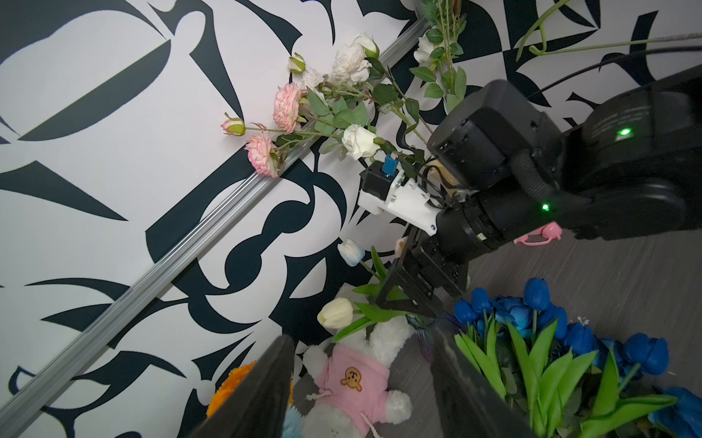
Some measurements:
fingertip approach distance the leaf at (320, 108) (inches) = 15.3
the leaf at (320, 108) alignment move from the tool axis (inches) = left by 2.5 and up by 1.8
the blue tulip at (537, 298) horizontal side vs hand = right
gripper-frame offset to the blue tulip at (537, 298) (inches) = right by 10.3, down by 7.1 and forward by 7.9
